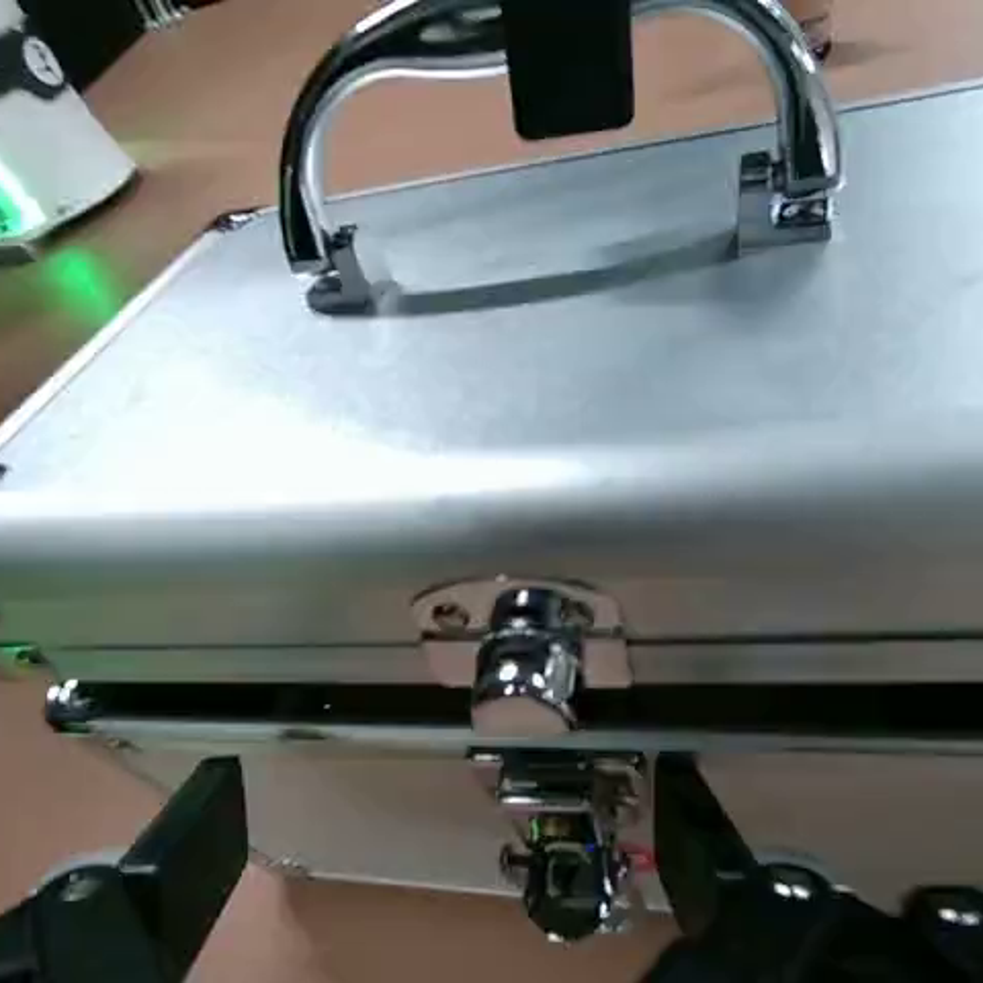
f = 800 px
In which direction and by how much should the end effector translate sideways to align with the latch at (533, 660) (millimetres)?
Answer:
right: 14
